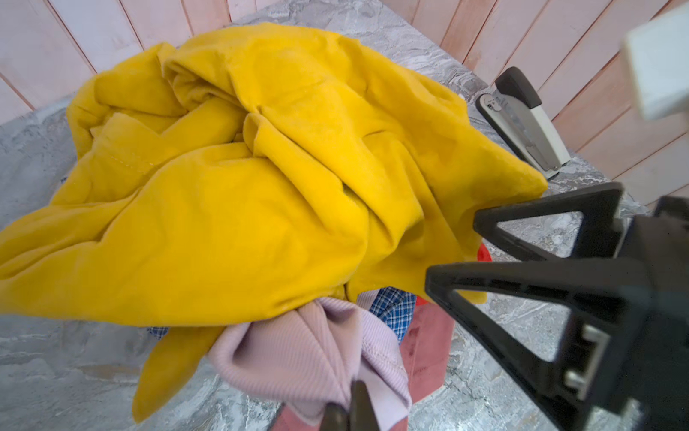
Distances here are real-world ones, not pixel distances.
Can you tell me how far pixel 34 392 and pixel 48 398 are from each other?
0.039 ft

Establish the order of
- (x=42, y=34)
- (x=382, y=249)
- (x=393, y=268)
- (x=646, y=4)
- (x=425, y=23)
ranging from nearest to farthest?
(x=382, y=249)
(x=393, y=268)
(x=42, y=34)
(x=646, y=4)
(x=425, y=23)

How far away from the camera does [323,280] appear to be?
13.4cm

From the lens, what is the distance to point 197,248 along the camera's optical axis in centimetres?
12.8

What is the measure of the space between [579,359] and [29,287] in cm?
23.4

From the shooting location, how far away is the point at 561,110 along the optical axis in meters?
0.497

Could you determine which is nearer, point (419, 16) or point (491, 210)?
point (491, 210)

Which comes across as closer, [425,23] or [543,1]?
[543,1]

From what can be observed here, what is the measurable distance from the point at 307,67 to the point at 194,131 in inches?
3.02

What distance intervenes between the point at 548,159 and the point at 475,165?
287 millimetres

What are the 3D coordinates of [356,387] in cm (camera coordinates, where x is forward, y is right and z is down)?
(8.6, 0.4, 5.0)

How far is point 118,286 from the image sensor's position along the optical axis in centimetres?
12.5

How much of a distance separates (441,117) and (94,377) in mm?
328

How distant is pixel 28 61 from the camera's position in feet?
1.068

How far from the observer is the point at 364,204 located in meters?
0.156

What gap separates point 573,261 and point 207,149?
17.1cm

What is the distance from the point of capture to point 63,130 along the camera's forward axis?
32.5cm

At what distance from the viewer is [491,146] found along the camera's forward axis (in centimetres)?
19.2

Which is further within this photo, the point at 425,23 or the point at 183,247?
the point at 425,23

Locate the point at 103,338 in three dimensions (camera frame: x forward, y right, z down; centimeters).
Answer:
(24.4, -20.7, 9.9)

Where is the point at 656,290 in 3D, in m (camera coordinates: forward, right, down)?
(0.082, 0.092, 0.021)

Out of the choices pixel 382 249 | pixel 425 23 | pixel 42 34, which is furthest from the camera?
pixel 425 23

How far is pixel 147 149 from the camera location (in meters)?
0.169
